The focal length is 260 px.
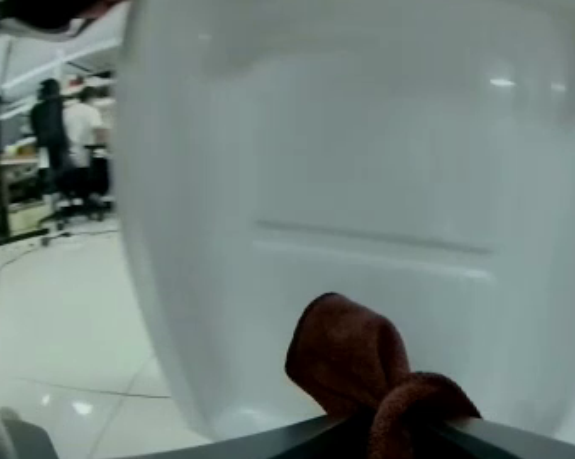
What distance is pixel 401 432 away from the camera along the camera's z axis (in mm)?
72

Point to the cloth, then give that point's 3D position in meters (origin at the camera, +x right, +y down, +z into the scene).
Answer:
(368,402), at (0.028, 0.069, 0.084)

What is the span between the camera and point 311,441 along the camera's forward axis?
2.63 inches

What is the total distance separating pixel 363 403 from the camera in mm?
85

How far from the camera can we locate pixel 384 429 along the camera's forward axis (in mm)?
74
